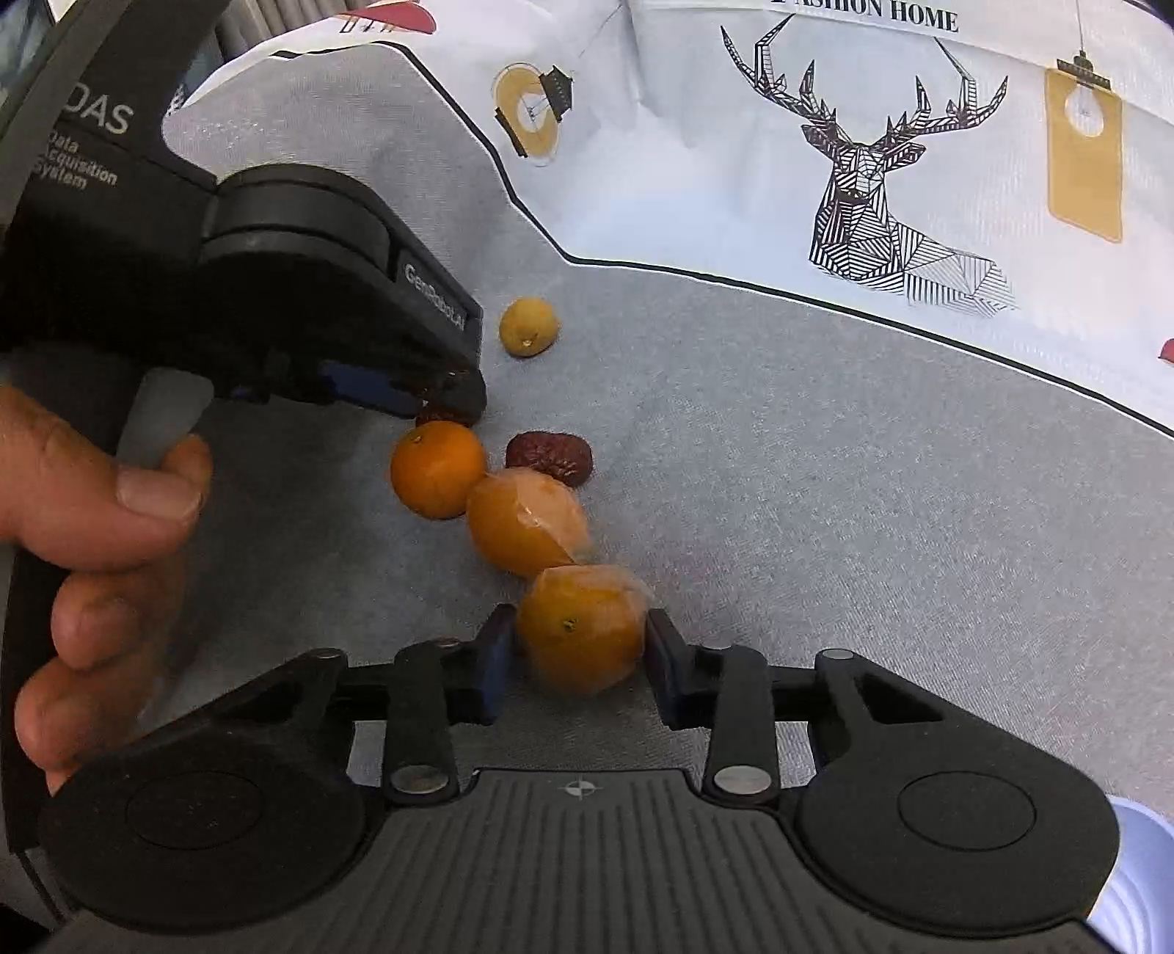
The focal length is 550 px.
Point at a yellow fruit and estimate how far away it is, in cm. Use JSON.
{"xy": [527, 327], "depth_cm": 24.6}
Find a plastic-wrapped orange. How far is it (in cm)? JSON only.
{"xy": [584, 628], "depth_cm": 13.1}
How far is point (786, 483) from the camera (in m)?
0.194
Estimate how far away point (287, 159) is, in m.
0.175
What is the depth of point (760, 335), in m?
0.241
